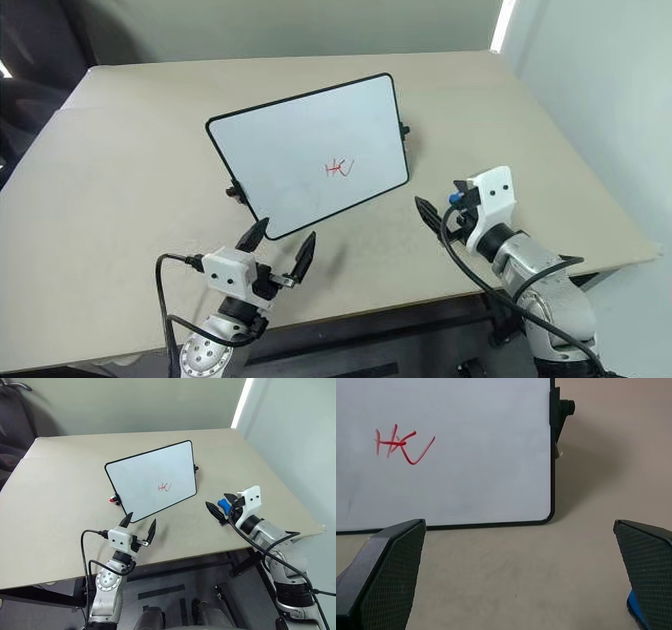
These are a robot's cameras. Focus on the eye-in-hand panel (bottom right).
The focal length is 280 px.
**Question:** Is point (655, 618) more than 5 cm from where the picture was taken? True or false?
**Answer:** True

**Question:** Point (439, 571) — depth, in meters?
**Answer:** 0.236 m

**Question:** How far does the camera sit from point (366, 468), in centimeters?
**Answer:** 25.3 cm

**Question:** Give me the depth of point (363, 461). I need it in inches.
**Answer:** 9.9 in

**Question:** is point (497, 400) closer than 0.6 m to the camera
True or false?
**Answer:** True

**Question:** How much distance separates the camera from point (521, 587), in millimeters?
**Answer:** 222 mm

